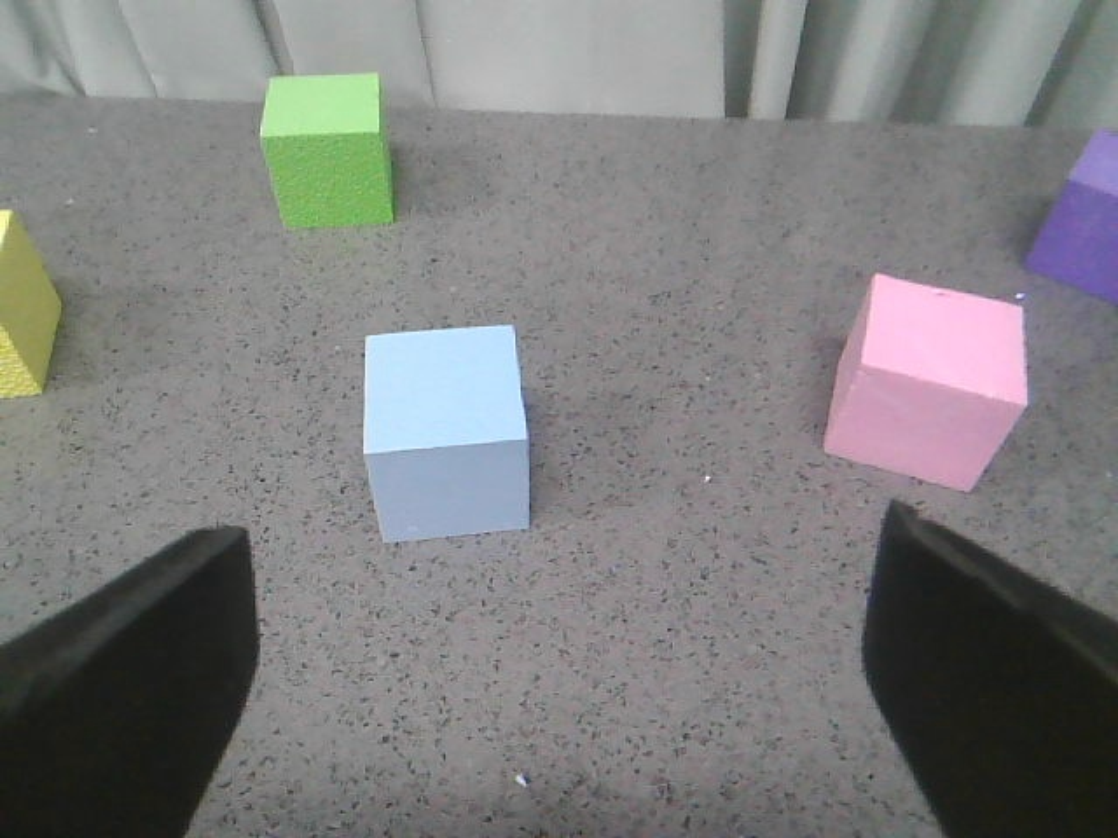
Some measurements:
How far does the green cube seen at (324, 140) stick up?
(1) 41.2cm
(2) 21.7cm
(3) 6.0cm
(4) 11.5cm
3

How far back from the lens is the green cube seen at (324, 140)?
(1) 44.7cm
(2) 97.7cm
1

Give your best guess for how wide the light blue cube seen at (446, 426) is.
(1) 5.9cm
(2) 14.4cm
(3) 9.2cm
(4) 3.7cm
1

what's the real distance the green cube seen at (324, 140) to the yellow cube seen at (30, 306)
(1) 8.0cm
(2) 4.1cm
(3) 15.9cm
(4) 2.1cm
3

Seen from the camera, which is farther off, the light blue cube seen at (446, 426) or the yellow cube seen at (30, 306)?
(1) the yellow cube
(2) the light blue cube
1

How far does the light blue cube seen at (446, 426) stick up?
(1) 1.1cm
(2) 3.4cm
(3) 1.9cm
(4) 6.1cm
4

